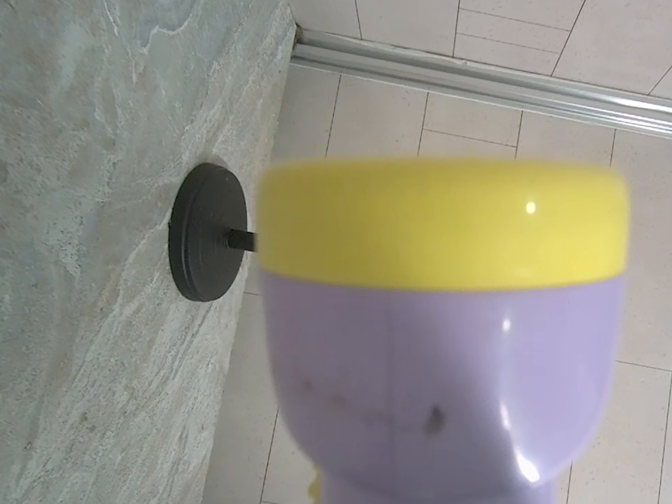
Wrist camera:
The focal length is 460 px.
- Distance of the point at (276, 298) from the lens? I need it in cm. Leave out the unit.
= 6.9
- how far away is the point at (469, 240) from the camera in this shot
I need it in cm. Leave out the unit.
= 5.2
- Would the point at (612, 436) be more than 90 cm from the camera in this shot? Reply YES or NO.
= NO
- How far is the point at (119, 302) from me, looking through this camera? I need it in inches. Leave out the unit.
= 13.8
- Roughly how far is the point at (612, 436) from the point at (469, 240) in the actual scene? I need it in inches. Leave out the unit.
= 23.9
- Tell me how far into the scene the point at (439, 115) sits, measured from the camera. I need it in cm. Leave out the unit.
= 62.3
